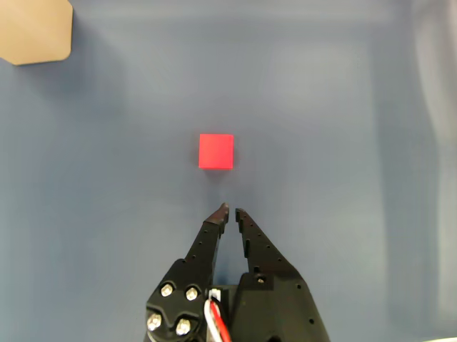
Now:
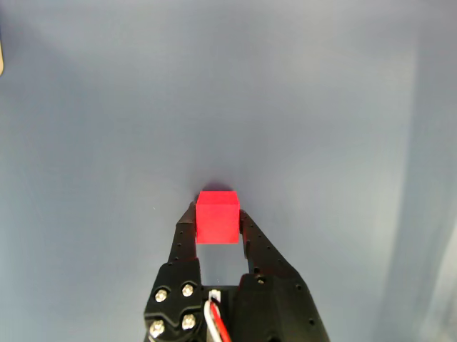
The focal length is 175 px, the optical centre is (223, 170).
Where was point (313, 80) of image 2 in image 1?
[294, 82]
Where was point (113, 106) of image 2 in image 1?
[140, 102]
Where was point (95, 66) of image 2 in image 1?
[129, 75]
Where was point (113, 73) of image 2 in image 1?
[142, 79]
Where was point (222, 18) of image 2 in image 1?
[223, 43]
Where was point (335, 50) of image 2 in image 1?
[307, 62]
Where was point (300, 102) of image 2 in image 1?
[285, 98]
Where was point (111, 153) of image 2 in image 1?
[133, 138]
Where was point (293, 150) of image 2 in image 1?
[282, 134]
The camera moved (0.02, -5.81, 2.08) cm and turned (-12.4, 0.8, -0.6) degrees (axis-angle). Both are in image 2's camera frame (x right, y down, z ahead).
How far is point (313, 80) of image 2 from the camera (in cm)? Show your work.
Match in image 1: (294, 82)
Lens distortion: small
With the camera's turn undone = (294, 82) rotated by (12.4, -0.8, 0.6) degrees = (303, 29)
Disparity in y = 29 - 80 = -51 px
Pixels from centre = 29 - 170 = -141 px
Depth = (focal length × move down - pixels from centre × move ahead) / disparity = (175 × (-5.81) - (-141) × 2.08) / (-51) = (-1016.75 - (-293.28)) / (-51) = -723.47 / (-51) = 14.2 cm
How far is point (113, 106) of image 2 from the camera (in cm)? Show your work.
Match in image 1: (140, 102)
Lens distortion: small
With the camera's turn undone = (140, 102) rotated by (12.4, -0.8, 0.6) degrees = (128, 52)
Disparity in y = 52 - 106 = -54 px
Pixels from centre = 52 - 170 = -118 px
Depth = (focal length × move down - pixels from centre × move ahead) / disparity = (175 × (-5.81) - (-118) × 2.08) / (-54) = (-1016.75 - (-245.44)) / (-54) = -771.31 / (-54) = 14.3 cm
